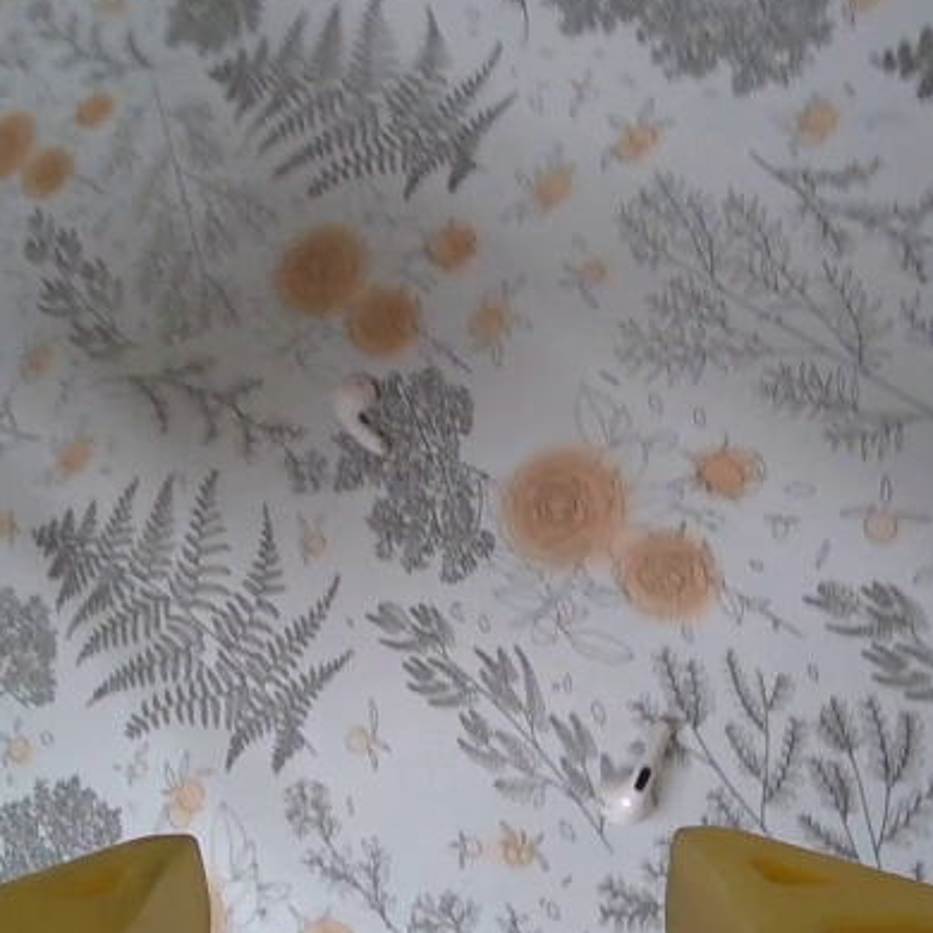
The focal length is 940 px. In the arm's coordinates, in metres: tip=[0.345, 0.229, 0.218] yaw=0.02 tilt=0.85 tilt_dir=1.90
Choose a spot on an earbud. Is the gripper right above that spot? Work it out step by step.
Earbud: pixel (357, 393)
Going straight down, the gripper lands at: (654, 867)
Error right in the image ≈ -0.092 m
Error up in the image ≈ 0.168 m
Image right, in the arm's axes = (cos(yaw), sin(yaw)) = (cos(0.02), sin(0.02)) = (1.000, 0.020)
Image up, in the arm's axes = (-sin(yaw), cos(yaw)) = (-0.020, 1.000)
Move = error right × image right + error up × image up = -0.092 × (1.000, 0.020) + 0.168 × (-0.020, 1.000) = (-0.095, 0.166) m
New position = tip + move = (0.345, 0.229) + (-0.095, 0.166) = (0.250, 0.395) m
Distance to move = √((-0.095)² + 0.166²) = 0.191 m
Lined up (within 0.02 m)? 0.191 ≥ 0.02, so no
